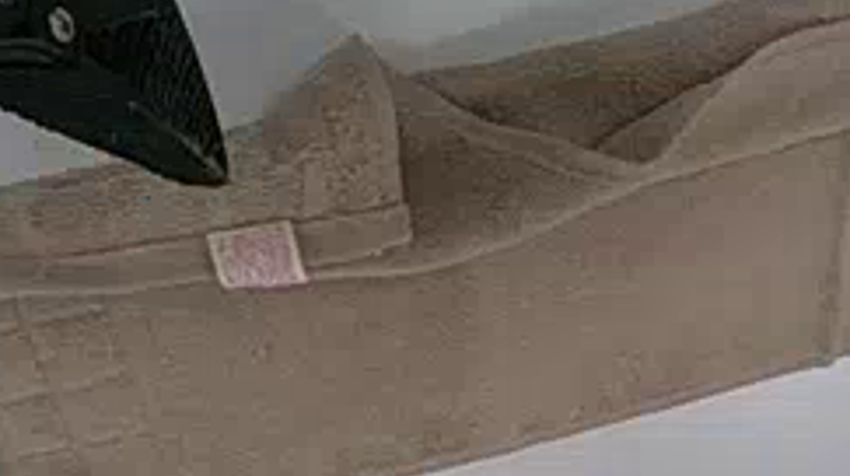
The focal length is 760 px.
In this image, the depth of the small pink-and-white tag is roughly 30.7 cm.
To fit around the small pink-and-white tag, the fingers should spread 3.2 cm.
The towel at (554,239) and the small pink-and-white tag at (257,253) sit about 12.8 cm from each other.
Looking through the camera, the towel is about 34.4 cm away.
